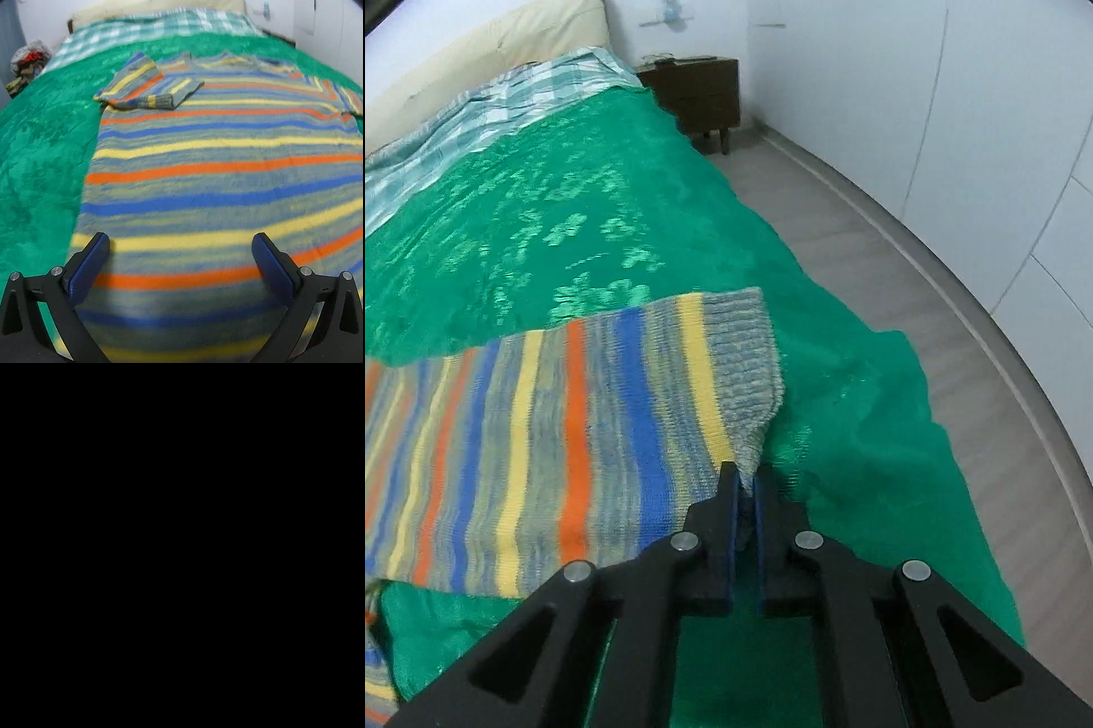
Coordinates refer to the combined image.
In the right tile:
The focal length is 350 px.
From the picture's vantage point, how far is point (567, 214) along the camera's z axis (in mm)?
216

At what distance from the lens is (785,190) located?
110.0 cm

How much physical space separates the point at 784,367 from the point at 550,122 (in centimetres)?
70.9

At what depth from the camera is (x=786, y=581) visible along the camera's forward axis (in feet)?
0.195

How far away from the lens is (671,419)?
10.7cm

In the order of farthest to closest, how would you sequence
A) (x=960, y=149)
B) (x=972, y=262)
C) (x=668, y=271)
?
1. (x=972, y=262)
2. (x=960, y=149)
3. (x=668, y=271)

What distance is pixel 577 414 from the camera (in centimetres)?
11.2

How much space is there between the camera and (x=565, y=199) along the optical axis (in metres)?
0.234

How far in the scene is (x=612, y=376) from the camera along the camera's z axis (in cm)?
11.6

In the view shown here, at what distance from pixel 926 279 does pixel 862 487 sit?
967mm

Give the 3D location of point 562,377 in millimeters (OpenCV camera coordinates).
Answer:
(-62, 4, 120)

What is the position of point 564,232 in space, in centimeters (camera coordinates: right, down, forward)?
(-10.9, -8.8, 20.0)

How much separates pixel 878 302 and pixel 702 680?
879 mm

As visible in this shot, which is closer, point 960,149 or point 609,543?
point 609,543

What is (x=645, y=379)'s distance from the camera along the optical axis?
113 mm

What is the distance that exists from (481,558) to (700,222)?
7.50 inches

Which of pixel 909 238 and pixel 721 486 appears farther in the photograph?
pixel 909 238

